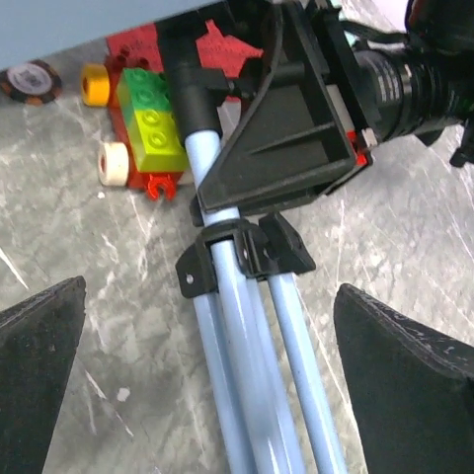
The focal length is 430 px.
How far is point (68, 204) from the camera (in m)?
0.257
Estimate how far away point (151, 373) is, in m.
0.235
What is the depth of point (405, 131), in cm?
26.6
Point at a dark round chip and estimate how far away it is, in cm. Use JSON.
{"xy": [31, 79], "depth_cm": 28.2}
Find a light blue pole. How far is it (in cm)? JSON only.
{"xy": [324, 439], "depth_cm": 18.7}
